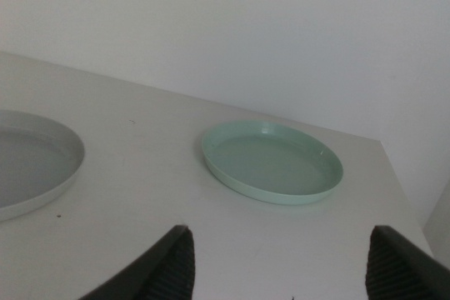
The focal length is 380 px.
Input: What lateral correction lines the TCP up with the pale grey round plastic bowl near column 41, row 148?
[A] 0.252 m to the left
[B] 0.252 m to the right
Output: A
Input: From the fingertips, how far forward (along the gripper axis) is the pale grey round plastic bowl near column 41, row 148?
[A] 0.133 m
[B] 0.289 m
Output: B
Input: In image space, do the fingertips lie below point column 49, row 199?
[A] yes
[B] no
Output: A
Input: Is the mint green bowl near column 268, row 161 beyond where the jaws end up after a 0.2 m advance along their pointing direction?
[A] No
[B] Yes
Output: B
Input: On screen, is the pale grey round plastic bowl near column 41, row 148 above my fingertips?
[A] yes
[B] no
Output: A
